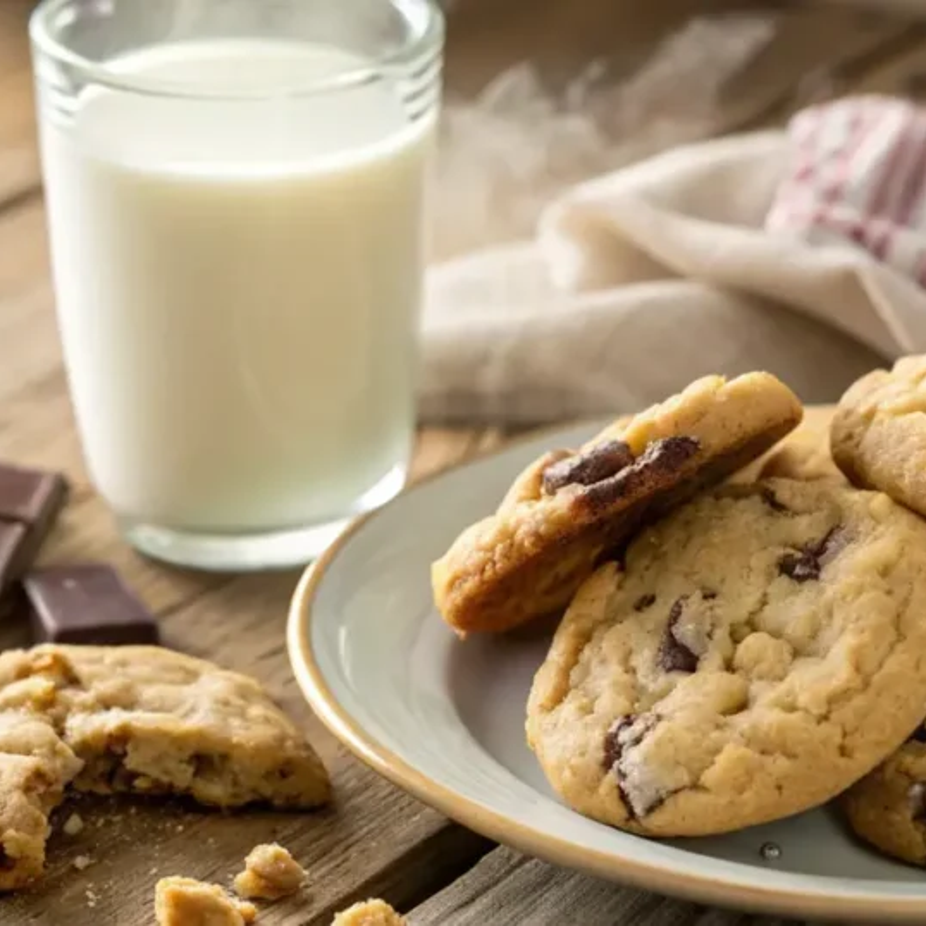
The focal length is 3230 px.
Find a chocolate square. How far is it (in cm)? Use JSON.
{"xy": [86, 608], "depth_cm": 59.6}
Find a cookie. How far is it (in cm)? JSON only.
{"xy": [49, 744], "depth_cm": 53.4}
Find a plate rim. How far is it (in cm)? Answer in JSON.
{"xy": [894, 907], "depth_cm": 47.5}
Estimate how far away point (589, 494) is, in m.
0.51
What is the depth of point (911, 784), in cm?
50.5
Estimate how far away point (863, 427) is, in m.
0.54
